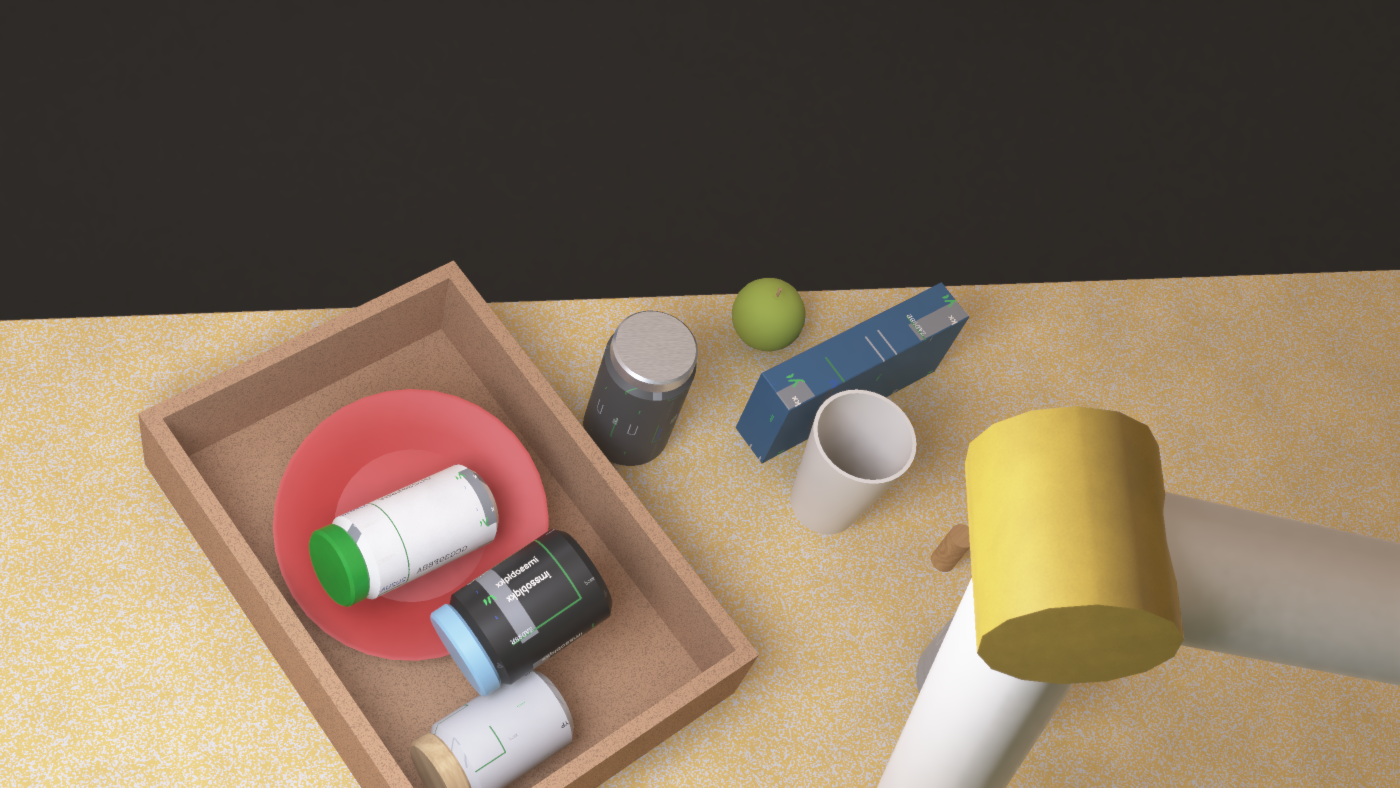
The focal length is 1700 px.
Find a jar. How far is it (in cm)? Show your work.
Location: (641, 387)
Edge pixels: (597, 374), (683, 402)
Apparent size = √((683 − 597)² + (402 − 374)²) = 90 px
Real size ≈ 6.6 cm
Depth = focal length × real size ÷ apparent size = 1700 × 6.6 ÷ 90 = 124.7 cm
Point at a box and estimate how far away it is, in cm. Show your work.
Location: (850, 365)
Edge pixels: (738, 430), (963, 310)
Apparent size = √((963 − 738)² + (430 − 310)²) = 255 px
Real size ≈ 20.4 cm
Depth = focal length × real size ÷ apparent size = 1700 × 20.4 ÷ 255 = 136.0 cm
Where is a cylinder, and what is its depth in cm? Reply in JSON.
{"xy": [951, 548], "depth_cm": 130.2}
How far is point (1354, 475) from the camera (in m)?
1.469
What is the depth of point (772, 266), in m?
2.247
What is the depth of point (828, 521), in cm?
130.3
